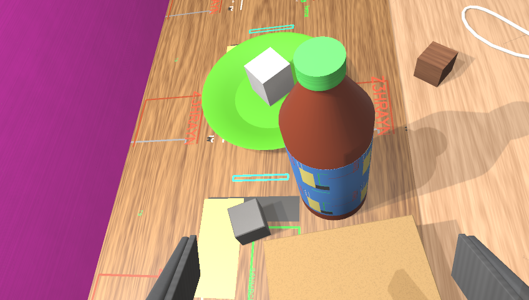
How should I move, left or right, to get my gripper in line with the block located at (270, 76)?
left
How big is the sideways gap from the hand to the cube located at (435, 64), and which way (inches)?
right 6.1
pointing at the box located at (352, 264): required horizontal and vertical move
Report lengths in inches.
right 1.8, down 4.2
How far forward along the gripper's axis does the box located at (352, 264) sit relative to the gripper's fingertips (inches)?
5.4
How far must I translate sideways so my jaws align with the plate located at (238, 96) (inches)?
left 2.6
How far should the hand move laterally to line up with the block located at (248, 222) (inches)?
left 1.7
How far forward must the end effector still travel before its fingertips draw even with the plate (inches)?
13.6
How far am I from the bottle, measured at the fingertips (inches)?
4.7
